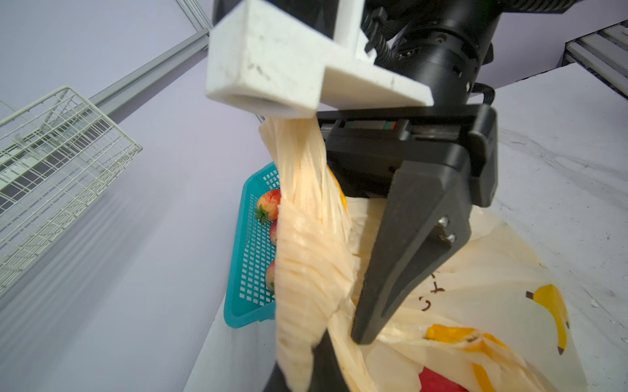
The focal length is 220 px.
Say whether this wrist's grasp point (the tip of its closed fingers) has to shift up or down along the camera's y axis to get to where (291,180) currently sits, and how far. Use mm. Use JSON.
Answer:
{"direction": "up", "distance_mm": 55}

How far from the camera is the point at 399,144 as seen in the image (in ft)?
0.318

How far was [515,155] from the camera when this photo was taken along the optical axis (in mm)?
361

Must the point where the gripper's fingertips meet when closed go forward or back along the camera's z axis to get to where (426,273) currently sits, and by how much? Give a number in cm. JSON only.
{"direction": "forward", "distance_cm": 1.8}

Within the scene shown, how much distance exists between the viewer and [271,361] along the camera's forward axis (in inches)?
13.83

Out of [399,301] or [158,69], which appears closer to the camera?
[399,301]

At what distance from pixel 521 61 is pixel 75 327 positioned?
0.947m

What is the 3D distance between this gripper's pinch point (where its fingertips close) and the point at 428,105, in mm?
103

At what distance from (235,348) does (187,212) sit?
0.272 meters

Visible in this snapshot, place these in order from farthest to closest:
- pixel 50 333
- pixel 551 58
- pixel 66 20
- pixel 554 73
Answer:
1. pixel 551 58
2. pixel 554 73
3. pixel 66 20
4. pixel 50 333

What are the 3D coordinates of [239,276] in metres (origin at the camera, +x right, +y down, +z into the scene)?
(-0.115, 0.130, 0.369)

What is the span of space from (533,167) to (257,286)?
474mm

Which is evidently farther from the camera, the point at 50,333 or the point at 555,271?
the point at 50,333

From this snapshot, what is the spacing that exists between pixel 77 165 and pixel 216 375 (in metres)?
0.390

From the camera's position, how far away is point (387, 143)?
10.1cm

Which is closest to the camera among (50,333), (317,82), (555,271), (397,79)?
(317,82)

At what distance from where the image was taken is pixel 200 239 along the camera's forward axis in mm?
494

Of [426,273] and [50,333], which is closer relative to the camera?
[426,273]

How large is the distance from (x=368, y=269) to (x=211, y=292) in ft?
1.640

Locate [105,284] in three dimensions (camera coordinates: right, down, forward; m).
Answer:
(-0.323, 0.137, 0.352)

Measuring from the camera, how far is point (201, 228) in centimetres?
50.2

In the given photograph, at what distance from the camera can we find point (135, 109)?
0.422m

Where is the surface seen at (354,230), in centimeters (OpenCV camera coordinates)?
(2.3, 1.7, 10.8)

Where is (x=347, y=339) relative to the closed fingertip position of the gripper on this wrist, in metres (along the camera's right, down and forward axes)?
(0.018, 0.009, 0.003)

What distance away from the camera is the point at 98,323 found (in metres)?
0.337

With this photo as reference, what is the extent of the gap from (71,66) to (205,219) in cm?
32.7

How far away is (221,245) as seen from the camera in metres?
0.537
